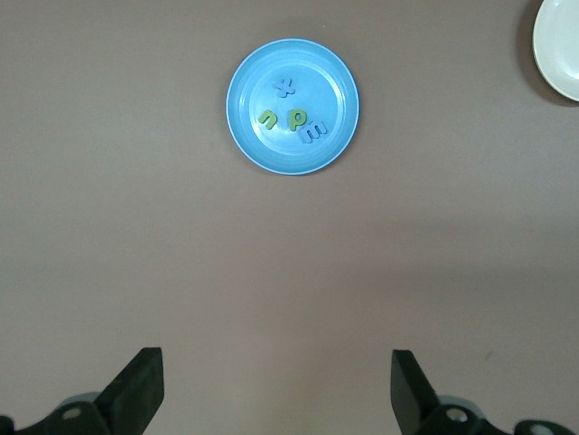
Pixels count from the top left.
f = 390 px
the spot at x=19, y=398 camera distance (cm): 68.2
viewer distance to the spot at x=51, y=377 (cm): 67.5
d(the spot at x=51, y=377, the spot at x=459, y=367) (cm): 70.5
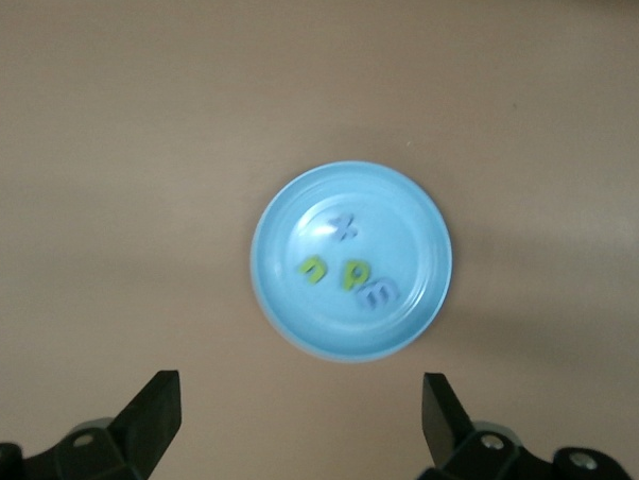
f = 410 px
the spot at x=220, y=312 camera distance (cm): 45.8
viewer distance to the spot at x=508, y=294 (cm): 41.5
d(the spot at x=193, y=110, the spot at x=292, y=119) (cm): 11.0
